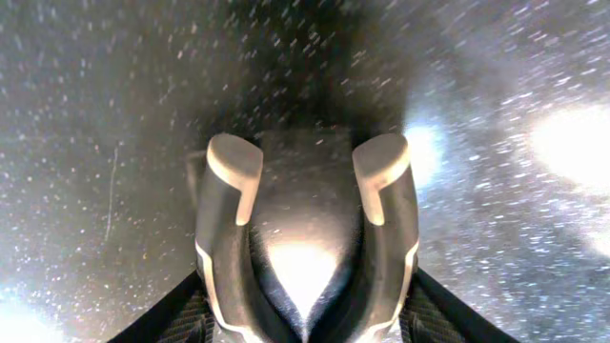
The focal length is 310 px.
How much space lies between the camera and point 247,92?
7.3 cm

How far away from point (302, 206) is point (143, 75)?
0.05 metres

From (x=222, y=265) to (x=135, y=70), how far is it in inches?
2.02

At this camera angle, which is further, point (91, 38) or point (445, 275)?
point (445, 275)

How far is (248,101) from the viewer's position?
7.4 centimetres

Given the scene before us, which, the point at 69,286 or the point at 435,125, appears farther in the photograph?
the point at 69,286

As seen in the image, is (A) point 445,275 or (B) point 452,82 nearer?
(B) point 452,82

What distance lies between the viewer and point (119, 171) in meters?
0.08

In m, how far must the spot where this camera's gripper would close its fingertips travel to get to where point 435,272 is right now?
0.04

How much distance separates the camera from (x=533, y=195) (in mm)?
87

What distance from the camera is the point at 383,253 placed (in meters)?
0.08

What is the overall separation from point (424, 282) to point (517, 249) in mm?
36

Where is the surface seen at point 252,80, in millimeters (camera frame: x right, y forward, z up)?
(-11, 72, 21)

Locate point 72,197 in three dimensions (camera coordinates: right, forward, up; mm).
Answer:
(-63, 85, -7)

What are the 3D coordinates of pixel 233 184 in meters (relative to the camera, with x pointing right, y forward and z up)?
(-0.015, 0.072, -0.003)

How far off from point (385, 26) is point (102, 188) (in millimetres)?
84

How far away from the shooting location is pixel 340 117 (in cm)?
7.5

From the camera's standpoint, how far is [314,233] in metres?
0.09

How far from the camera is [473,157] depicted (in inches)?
3.20

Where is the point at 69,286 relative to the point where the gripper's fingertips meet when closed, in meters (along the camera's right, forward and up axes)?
(-0.074, 0.002, -0.001)

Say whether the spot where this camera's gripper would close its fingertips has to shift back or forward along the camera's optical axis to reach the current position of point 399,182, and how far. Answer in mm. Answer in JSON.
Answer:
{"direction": "back", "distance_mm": 24}

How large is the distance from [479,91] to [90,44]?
92mm

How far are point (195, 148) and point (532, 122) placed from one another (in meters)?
0.09

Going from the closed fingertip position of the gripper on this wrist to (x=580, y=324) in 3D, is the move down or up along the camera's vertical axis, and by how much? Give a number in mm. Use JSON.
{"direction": "down", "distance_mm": 21}

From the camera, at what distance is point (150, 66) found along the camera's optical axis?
0.234ft
